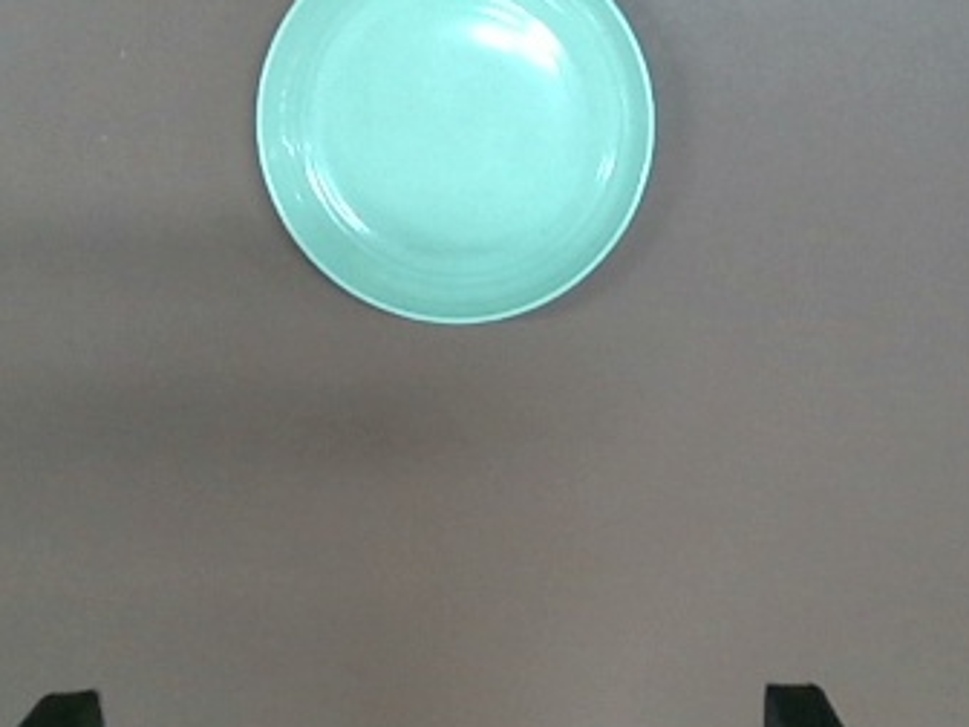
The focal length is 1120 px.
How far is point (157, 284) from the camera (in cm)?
60.3
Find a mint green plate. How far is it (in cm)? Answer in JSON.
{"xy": [454, 93], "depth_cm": 57.4}
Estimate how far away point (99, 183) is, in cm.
59.4
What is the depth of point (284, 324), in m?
0.605
